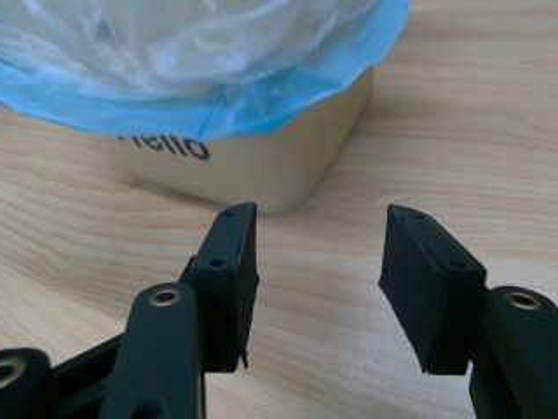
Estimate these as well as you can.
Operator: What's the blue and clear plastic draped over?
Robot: a beige bin-like container
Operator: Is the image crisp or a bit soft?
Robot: a bit soft and grainy
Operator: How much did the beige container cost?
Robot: Can't tell its price from a photo.
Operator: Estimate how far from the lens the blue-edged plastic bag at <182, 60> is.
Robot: 11.3 centimetres
